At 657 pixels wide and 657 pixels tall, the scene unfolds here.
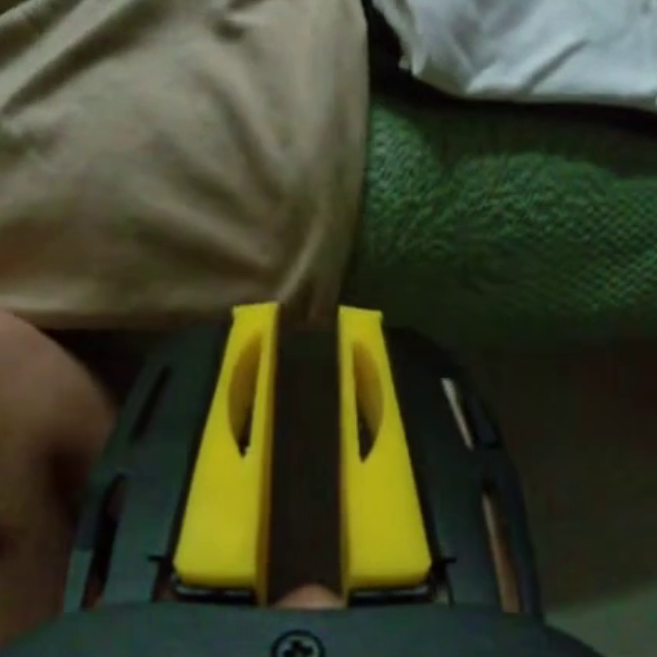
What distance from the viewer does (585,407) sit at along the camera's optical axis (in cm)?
76.3

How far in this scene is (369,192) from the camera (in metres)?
0.24

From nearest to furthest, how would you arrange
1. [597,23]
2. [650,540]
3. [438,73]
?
[438,73] < [597,23] < [650,540]

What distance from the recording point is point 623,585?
2.287ft

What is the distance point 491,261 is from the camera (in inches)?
9.90

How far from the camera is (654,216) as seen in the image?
25.0cm

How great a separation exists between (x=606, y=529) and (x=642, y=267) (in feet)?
2.39

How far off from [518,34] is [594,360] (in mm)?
722

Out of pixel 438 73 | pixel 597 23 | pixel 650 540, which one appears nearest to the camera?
pixel 438 73

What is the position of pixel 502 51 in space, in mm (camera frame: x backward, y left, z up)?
(-217, -105, 165)

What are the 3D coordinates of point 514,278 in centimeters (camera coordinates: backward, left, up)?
(-25.6, -11.6, 3.1)

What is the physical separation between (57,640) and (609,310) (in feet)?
1.09

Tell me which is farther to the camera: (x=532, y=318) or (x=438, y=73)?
(x=532, y=318)

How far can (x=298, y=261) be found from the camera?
0.22m

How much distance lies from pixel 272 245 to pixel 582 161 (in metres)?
0.20

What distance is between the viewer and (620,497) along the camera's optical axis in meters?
0.73

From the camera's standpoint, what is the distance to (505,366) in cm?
76.9

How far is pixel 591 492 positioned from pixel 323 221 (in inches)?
32.57

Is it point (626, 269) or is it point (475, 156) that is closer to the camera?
point (475, 156)

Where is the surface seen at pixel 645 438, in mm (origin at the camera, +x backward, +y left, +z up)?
(-757, -671, -230)

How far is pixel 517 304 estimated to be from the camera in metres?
0.27

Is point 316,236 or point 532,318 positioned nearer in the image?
point 316,236

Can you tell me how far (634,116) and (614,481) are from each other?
30.24 inches
